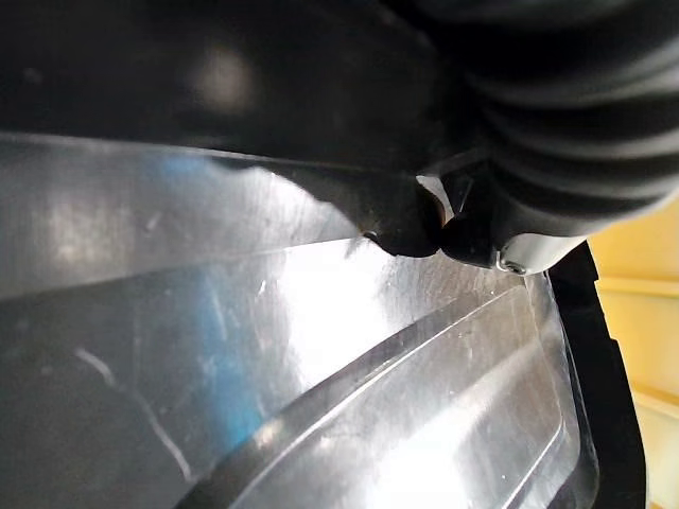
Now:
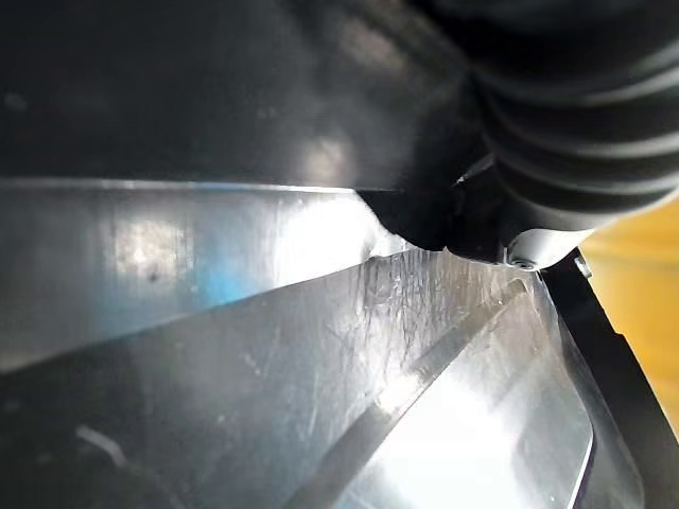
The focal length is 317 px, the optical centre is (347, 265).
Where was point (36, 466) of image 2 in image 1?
on the gripper
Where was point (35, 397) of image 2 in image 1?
on the gripper
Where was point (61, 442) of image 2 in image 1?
on the gripper
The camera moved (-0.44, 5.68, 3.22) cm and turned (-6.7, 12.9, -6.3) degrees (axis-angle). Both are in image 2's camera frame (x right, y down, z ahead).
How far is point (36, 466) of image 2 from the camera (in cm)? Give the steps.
Match in image 1: it moves with the camera, so can't triangulate
Depth: about 6.2 cm
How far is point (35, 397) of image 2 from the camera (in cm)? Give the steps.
Match in image 1: it moves with the camera, so can't triangulate
Depth: about 6.3 cm
